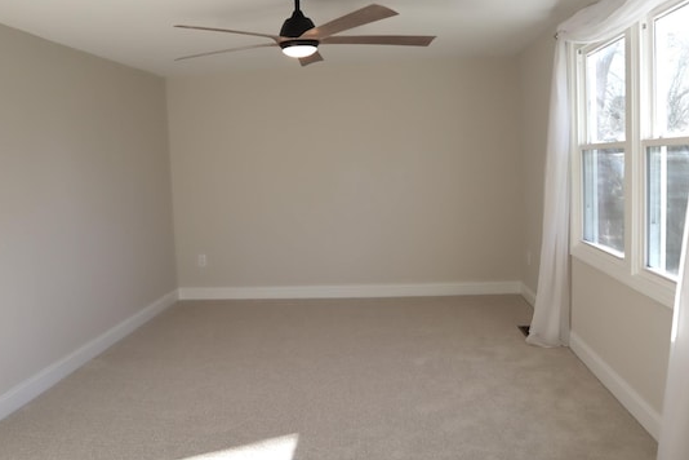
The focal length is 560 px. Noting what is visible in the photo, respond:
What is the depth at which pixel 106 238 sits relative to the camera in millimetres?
4296

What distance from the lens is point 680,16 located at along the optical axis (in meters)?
2.56

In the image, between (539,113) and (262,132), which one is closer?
(539,113)

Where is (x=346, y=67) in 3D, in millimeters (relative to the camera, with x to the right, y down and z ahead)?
(16, -1542, 5352)

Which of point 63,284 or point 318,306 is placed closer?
point 63,284

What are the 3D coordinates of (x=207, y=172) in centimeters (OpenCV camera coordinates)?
(-137, -57, 555)

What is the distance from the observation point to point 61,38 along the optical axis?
3.57m

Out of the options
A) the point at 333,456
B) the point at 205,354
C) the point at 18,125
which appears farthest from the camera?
the point at 205,354

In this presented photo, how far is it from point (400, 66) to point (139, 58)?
7.71ft

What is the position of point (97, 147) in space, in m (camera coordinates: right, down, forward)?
(-1.86, -0.62, 4.17)

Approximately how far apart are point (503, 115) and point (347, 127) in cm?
147

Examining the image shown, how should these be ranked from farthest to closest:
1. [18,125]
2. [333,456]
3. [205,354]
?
[205,354] → [18,125] → [333,456]

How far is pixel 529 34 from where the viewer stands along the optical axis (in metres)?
4.30

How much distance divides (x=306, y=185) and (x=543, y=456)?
3521 mm

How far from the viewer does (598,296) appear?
11.4ft

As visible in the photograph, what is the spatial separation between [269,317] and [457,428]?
2.46m

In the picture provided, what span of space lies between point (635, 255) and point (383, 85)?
304cm

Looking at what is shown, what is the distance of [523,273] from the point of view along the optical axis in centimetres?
544

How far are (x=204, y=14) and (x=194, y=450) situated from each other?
7.81 ft

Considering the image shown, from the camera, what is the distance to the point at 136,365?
3.87 m

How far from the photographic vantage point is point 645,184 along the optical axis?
2.91 m

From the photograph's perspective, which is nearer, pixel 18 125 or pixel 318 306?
pixel 18 125

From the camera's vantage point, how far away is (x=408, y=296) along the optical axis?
18.2 feet
